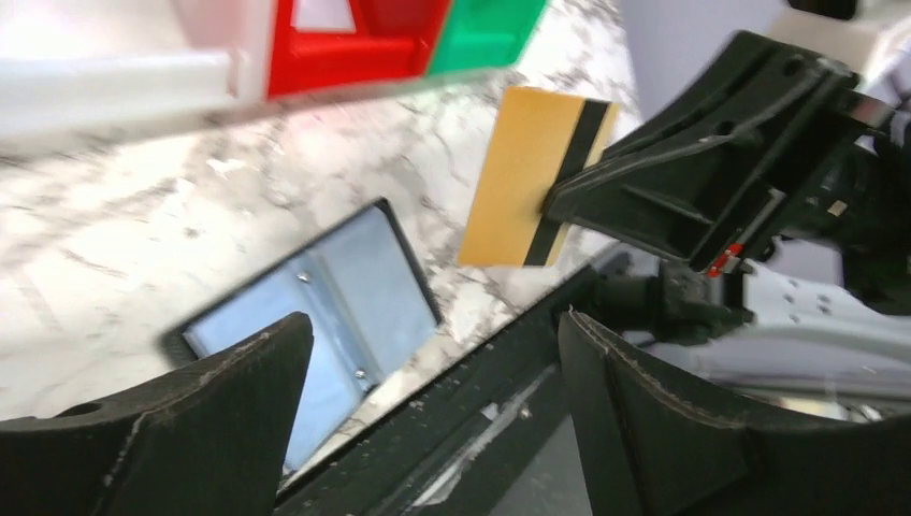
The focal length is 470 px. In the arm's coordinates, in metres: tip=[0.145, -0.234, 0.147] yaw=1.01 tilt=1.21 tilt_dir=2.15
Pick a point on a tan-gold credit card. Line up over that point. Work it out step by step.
Tan-gold credit card: pixel (554, 126)
Spot straight below the gripper: (240, 326)
Offset right in the picture ≈ 0.052 m
Offset up in the picture ≈ 0.080 m
Picture right, in the arm's axes = (cos(yaw), sin(yaw)) = (cos(1.01), sin(1.01)) = (0.532, 0.847)
Picture up, in the arm's axes = (-sin(yaw), cos(yaw)) = (-0.847, 0.532)
Move = offset right × picture right + offset up × picture up = 0.052 × (0.532, 0.847) + 0.080 × (-0.847, 0.532) = (-0.040, 0.087) m
Target = tip + move = (0.145, -0.234) + (-0.040, 0.087) = (0.105, -0.147) m
Length of the move = √((-0.040)² + 0.087²) = 0.096 m
Lined up to begin with (within 0.02 m)? 0.096 ≥ 0.02, so no
